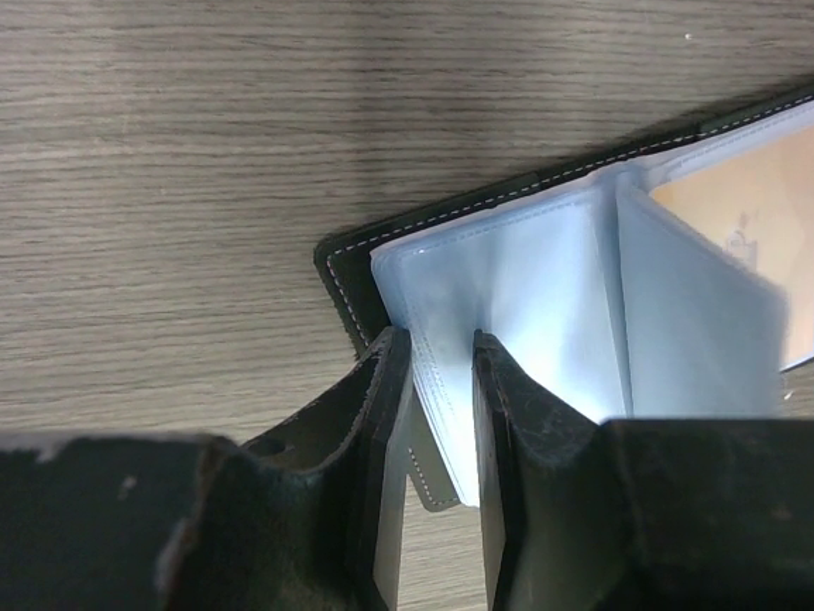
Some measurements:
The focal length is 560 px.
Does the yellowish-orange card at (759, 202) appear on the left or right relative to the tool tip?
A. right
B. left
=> A.
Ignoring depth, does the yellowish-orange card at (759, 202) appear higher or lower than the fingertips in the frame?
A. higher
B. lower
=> A.
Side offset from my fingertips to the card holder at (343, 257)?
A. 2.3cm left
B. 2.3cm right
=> A.
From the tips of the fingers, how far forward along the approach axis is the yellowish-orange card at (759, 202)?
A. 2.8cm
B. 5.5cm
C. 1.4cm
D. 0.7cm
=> A.
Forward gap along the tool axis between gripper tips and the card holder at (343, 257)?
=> 0.8cm
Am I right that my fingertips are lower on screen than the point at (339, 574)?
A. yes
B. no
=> B.
